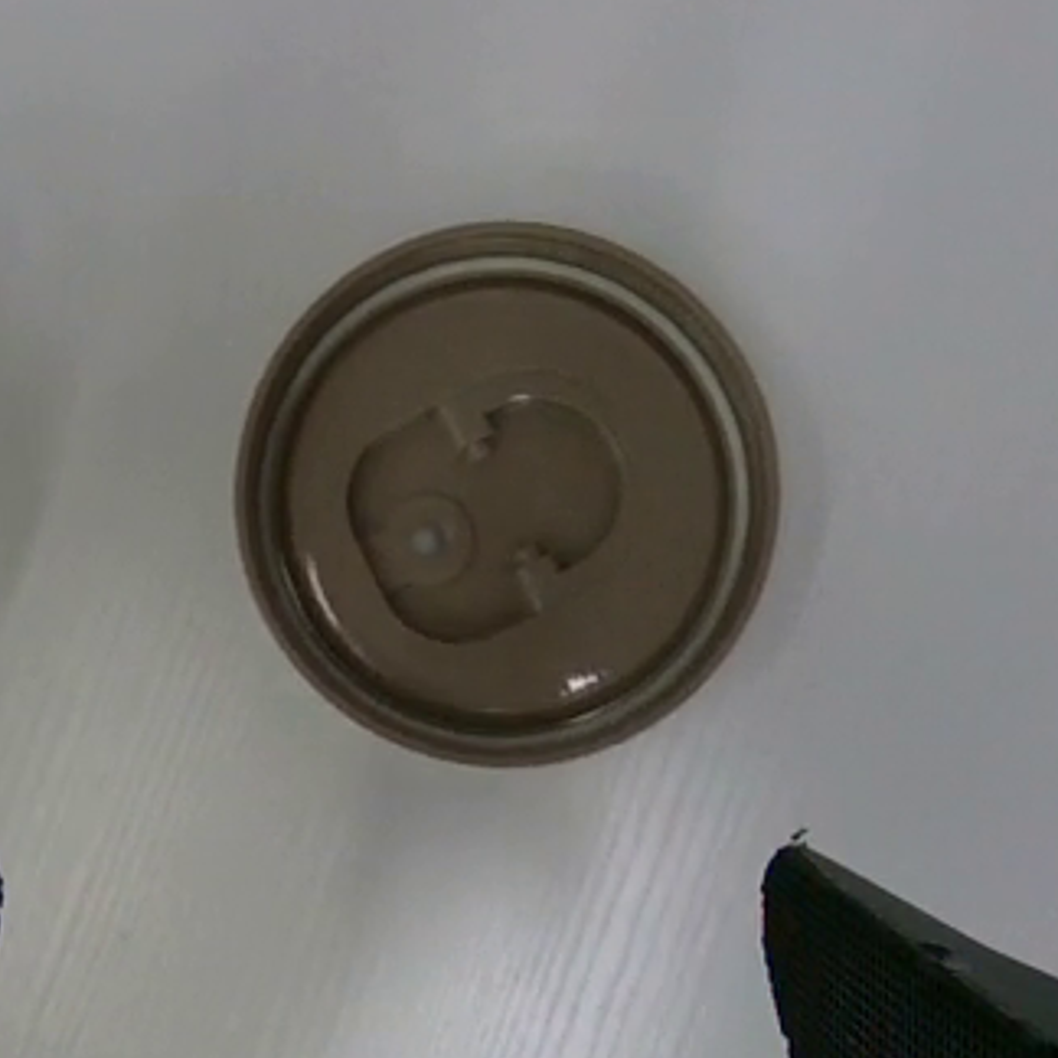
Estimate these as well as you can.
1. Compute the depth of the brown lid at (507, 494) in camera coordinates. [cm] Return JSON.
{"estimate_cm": 28.8}
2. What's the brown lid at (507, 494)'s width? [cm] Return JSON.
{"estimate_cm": 11.7}
